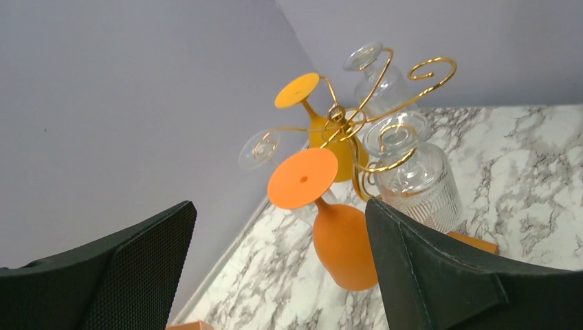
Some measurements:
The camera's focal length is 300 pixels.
is the spot at pixel (x=123, y=295) behind the spot at pixel (x=167, y=181) depth-wise
Reply YES or NO.
NO
is the spot at pixel (x=203, y=115) behind the spot at pixel (x=141, y=93) depth-wise
Reply YES or NO.
YES
is the spot at pixel (x=265, y=259) behind the spot at pixel (x=319, y=216) depth-wise
Reply YES or NO.
YES
Depth of the spot at pixel (x=430, y=49) from the viewer? Reply in plain English.
Looking through the camera, the spot at pixel (x=430, y=49) is about 69.4 cm away.
